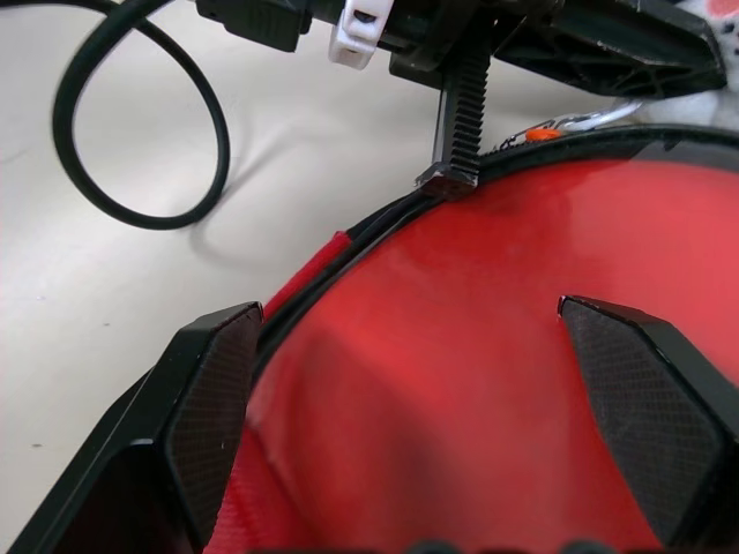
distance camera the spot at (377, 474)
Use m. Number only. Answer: 0.094
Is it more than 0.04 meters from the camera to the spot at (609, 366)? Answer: yep
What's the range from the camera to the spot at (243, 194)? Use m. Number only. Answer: 0.188
